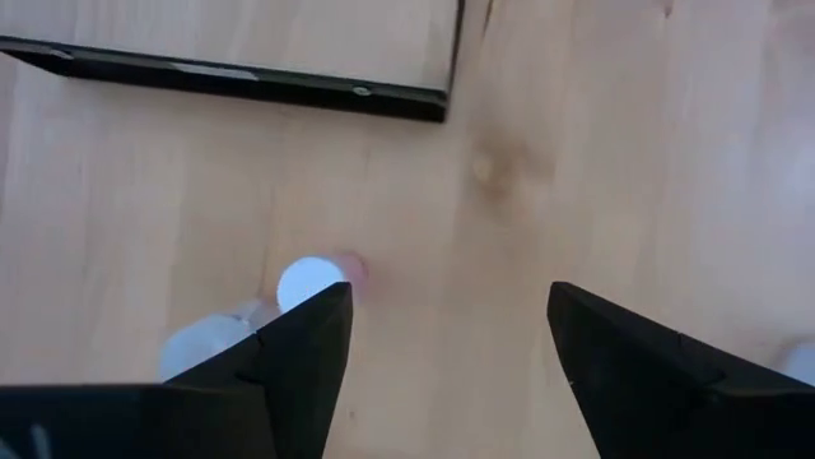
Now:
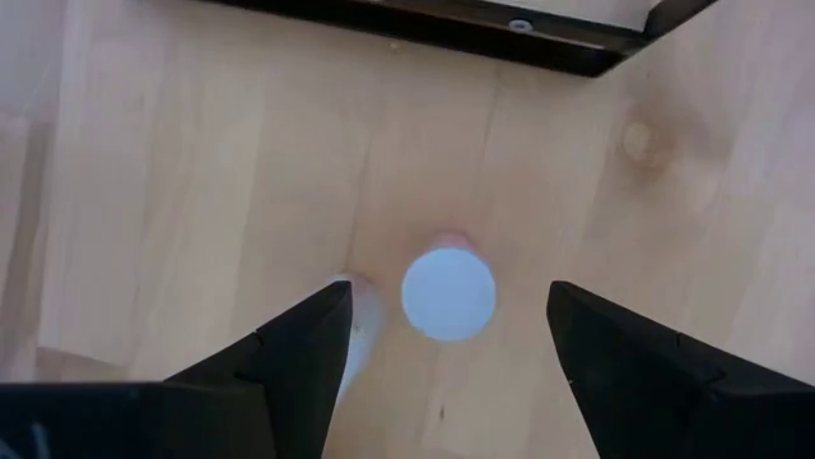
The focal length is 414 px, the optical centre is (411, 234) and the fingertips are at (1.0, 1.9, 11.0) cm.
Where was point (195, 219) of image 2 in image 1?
[128, 260]
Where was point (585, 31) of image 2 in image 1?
[407, 91]
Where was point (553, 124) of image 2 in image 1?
[417, 159]
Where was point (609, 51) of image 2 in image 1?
[433, 103]
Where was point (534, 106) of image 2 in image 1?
[400, 147]
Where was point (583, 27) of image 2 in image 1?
[405, 89]
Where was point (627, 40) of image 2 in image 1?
[438, 96]
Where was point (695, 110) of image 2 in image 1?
[523, 141]
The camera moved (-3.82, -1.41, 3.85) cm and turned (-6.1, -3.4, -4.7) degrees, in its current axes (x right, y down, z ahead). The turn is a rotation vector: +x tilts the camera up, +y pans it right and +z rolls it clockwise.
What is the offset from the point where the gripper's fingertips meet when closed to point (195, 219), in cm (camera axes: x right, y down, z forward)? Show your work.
Match in image 1: (128, 260)
Lens distortion: small
With the camera's turn undone = (128, 260) rotated by (6.1, 3.4, 4.7) degrees = (163, 194)
Shift in x = 163 - 195 = -32 px
Pixels from centre = 163 - 411 = -248 px
Depth = (focal length * move right - pixels from centre * move ahead) / shift = (414 * (-3.82) - (-248) * 3.85) / (-32) = (-1581.48 - (-954.8)) / (-32) = -626.68 / (-32) = 19.6 cm
Right of the camera = (x - centre x) * depth / focal length = (195 - 411) * 19.6 / 414 = -10.2 cm
Down from the camera = (y - centre y) * depth / focal length = (219 - 234) * 19.6 / 414 = -0.7 cm
From the fingertips = (right, down, depth) - fingertips = (-10.2, -0.7, 19.6) - (1.0, 1.9, 11.0) = (-11.2, -2.6, 8.6) cm
If I closed now, would that point be between the fingertips? no
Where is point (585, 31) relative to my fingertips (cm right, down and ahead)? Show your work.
Match in image 1: (407, 91)
Lens distortion: small
With the camera's turn undone = (407, 91) rotated by (6.1, 3.4, 4.7) degrees = (446, 40)
Shift in x = 446 - 585 = -139 px
Pixels from centre = 446 - 411 = 35 px
Depth = (focal length * move right - pixels from centre * move ahead) / shift = (414 * (-3.82) - 35 * 3.85) / (-139) = (-1581.48 - 134.75) / (-139) = -1716.23 / (-139) = 12.3 cm
Right of the camera = (x - centre x) * depth / focal length = (585 - 411) * 12.3 / 414 = 5.2 cm
Down from the camera = (y - centre y) * depth / focal length = (31 - 234) * 12.3 / 414 = -6.0 cm
From the fingertips = (right, down, depth) - fingertips = (5.2, -6.0, 12.3) - (1.0, 1.9, 11.0) = (4.2, -7.9, 1.3) cm
If I closed now, would that point be between the fingertips? no
